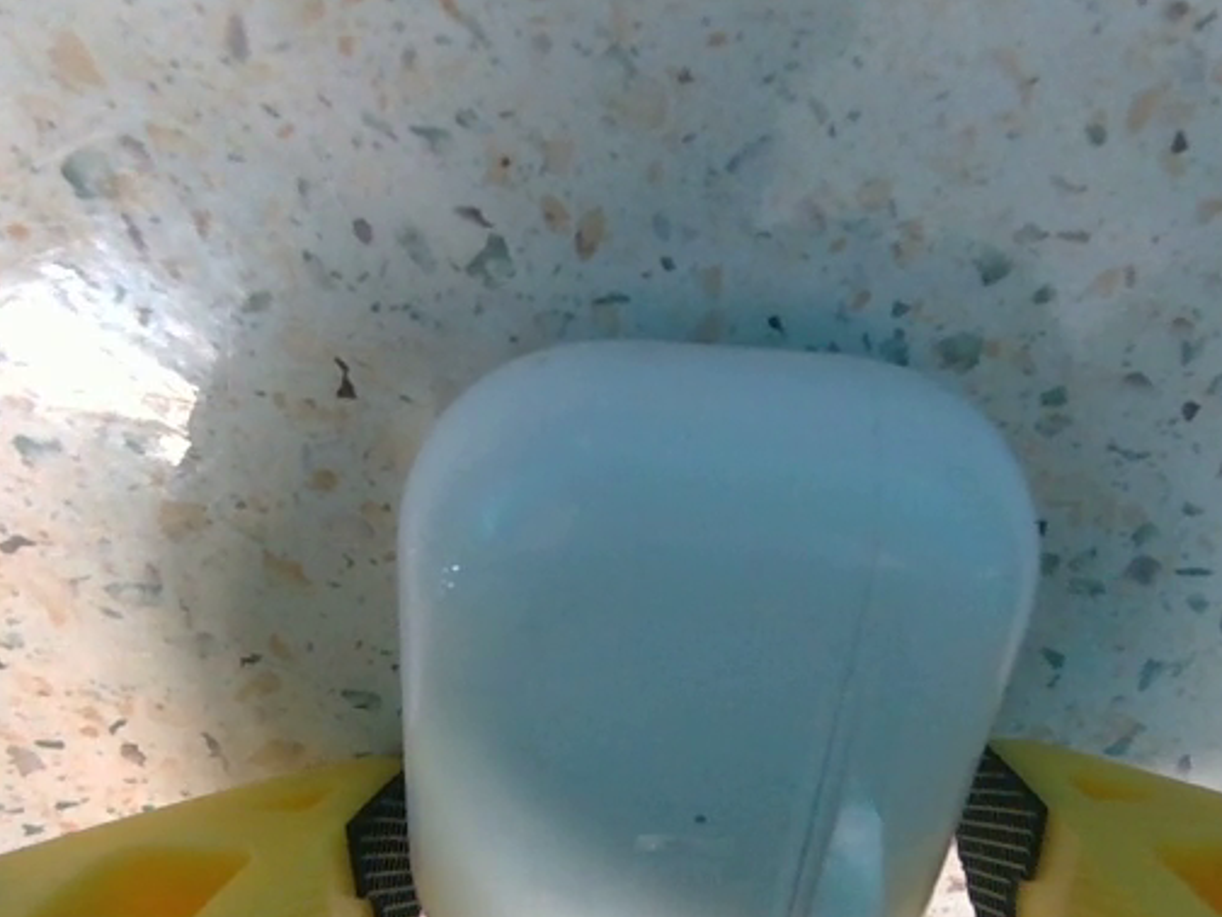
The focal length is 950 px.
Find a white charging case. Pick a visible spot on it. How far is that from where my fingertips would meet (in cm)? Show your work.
Where the fingertips would meet: at (689, 787), depth ≈ 9.3 cm
White charging case: at (716, 583), depth ≈ 6.4 cm
Forward = object depth − fingertip depth = 6.4 − 9.3 = -2.9 cm
Right of the fingertips ≈ 0.1 cm
Down from the fingertips ≈ -2.5 cm
Distance = √(forward² + right² + down²) = √((-2.9)² + 0.1² + (-2.5)²) = 3.8 cm
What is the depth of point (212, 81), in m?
0.06
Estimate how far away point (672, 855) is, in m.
0.07
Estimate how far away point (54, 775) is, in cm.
8.9
